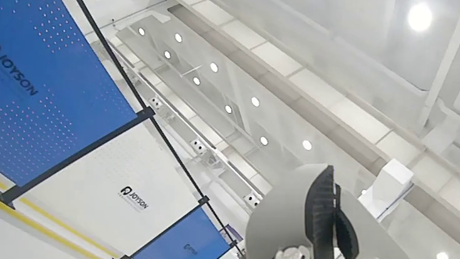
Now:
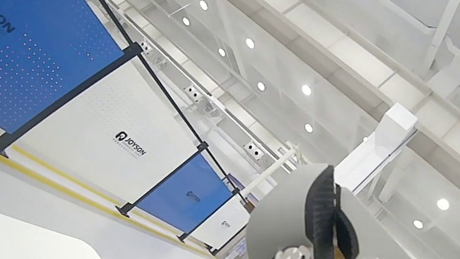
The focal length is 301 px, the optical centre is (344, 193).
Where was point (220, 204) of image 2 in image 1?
[217, 257]
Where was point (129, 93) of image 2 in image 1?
[137, 149]
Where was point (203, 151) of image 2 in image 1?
[204, 205]
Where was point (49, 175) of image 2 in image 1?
[52, 227]
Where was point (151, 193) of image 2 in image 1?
[149, 246]
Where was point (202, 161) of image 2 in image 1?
[202, 214]
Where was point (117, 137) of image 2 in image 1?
[122, 192]
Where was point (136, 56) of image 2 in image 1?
[148, 118]
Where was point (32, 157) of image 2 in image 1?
[38, 209]
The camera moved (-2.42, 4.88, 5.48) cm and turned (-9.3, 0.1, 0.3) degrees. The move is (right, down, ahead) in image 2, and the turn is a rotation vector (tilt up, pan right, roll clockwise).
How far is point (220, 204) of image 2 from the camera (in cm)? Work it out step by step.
Match in image 1: (217, 257)
Lens distortion: small
Without the rotation = (217, 257) rotated by (9.3, -0.1, -0.3) degrees = (219, 208)
Shift in y = 208 - 204 = 4 px, too small to triangulate
Estimated depth ≈ 457.3 cm
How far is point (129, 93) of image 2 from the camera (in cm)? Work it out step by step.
Match in image 1: (137, 149)
Lens distortion: too large to triangulate
Estimated depth ≈ 230.8 cm
